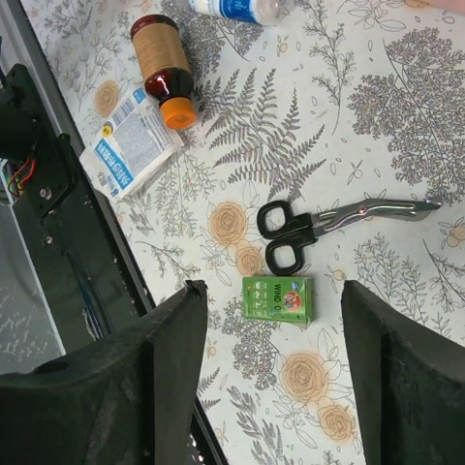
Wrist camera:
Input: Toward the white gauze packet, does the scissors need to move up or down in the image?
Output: up
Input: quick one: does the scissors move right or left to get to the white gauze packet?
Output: left
